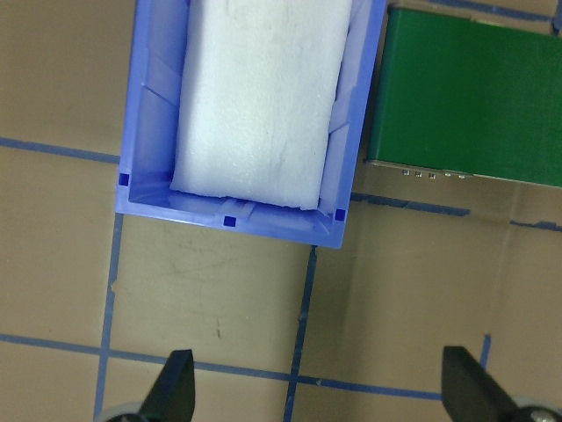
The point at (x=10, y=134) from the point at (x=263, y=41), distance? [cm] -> 31.5
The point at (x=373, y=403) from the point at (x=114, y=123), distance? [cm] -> 47.4
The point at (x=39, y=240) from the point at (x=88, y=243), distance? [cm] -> 5.9
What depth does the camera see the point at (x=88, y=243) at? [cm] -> 49.4
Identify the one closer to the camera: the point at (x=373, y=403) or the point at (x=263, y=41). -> point at (x=263, y=41)
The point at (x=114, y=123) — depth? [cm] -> 47.8
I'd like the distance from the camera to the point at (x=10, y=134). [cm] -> 47.6
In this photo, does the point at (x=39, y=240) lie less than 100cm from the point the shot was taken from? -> Yes.
